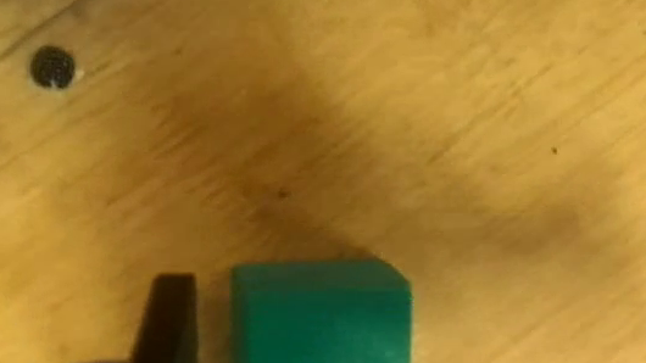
| the spot at (429, 340) behind the green block near (323, 353) (depth) | 0.031m |
| sensor-to-spot at (240, 150) distance | 0.192m |
| the spot at (589, 208) z distance from camera | 0.209m |
| sensor-to-spot at (569, 134) distance | 0.206m |
| deeper of the spot at (3, 295) and the spot at (645, 288) | the spot at (645, 288) |
